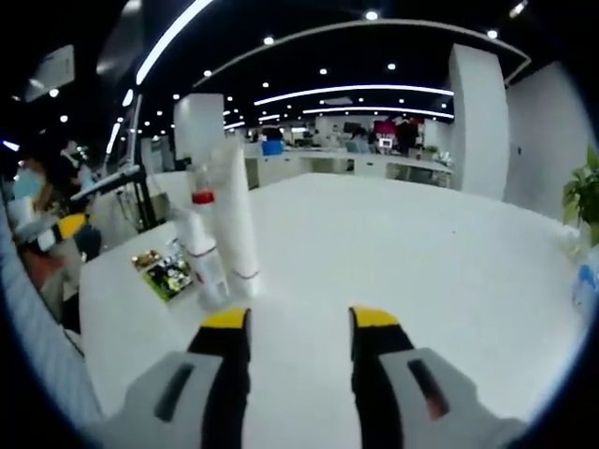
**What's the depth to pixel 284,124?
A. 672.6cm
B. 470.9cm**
B

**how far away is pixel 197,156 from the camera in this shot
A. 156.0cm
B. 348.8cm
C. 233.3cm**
B

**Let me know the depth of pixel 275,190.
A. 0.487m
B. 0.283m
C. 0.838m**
C

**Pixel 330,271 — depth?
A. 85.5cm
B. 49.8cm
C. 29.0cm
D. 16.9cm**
C

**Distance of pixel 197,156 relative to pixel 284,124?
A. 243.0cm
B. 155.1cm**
A

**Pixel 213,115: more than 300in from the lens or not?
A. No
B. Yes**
A

